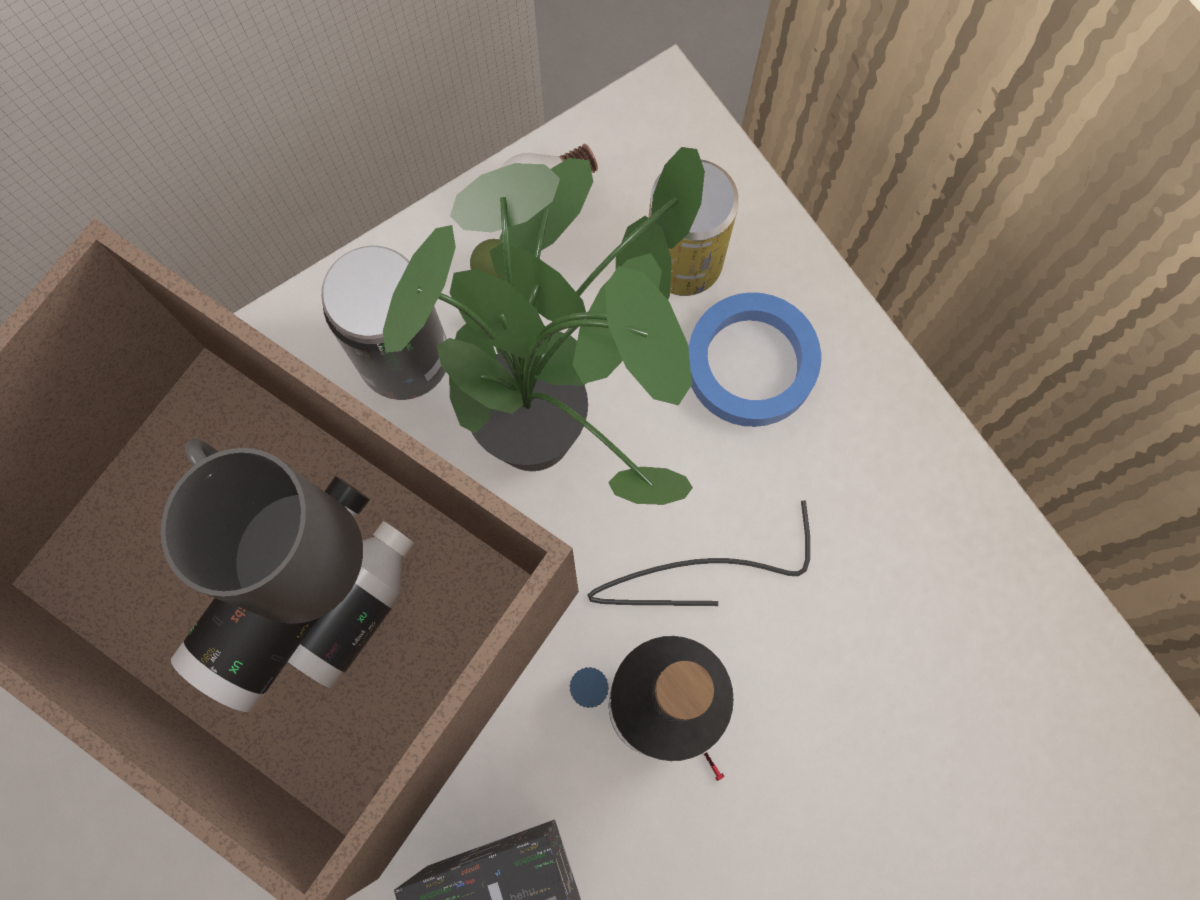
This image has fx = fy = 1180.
### What's the range from the camera to the jar at (363, 318)?
Roughly 82.8 cm from the viewpoint.

### Work out whether point (878, 71) or point (564, 885) is the more distant one.
Point (878, 71) is further away.

### Need the closer of the mug at (255, 532) and point (626, 324) to the camera.
Closer: point (626, 324)

### Depth of point (967, 273) from the viewer?
Around 108.4 cm.

### I'd like to know which is nearer the camera: point (775, 257) or point (222, 633).
Point (222, 633) is closer.

### distance camera point (823, 638)
It's roughly 92.4 cm from the lens.

